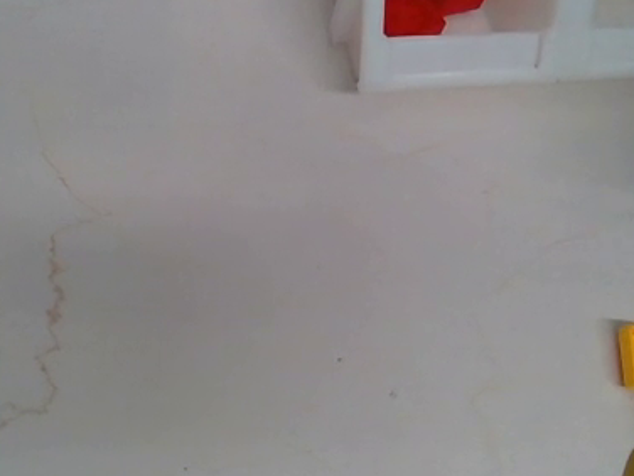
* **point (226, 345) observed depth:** 31.3 cm
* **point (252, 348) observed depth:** 31.5 cm
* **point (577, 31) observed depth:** 37.4 cm
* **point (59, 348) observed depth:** 29.8 cm
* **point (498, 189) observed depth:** 38.0 cm
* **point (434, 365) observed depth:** 32.9 cm
